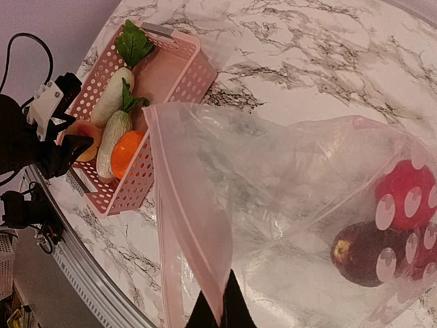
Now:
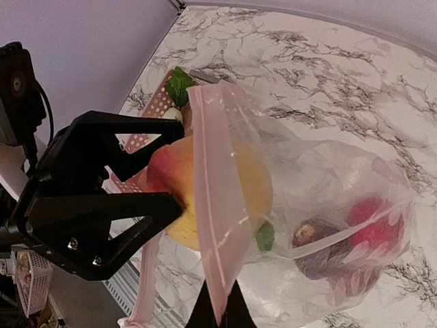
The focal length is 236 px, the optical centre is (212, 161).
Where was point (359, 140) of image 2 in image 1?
[342, 105]
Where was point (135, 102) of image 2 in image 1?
[89, 66]
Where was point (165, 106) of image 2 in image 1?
[116, 67]
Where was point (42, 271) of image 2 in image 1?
[5, 255]
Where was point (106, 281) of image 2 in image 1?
[63, 265]
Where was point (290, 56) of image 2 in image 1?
[261, 8]
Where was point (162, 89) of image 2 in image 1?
[112, 46]
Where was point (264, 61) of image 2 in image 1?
[230, 14]
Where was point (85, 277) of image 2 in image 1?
moved
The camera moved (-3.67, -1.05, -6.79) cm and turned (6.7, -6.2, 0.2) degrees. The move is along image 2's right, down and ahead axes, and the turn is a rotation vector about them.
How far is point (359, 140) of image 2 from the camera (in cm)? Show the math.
In image 1: (342, 105)
Lens distortion: too large to triangulate
Estimated depth ≈ 33.5 cm
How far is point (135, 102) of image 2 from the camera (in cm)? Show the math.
In image 1: (89, 66)
Lens distortion: too large to triangulate
Estimated depth ≈ 64.2 cm
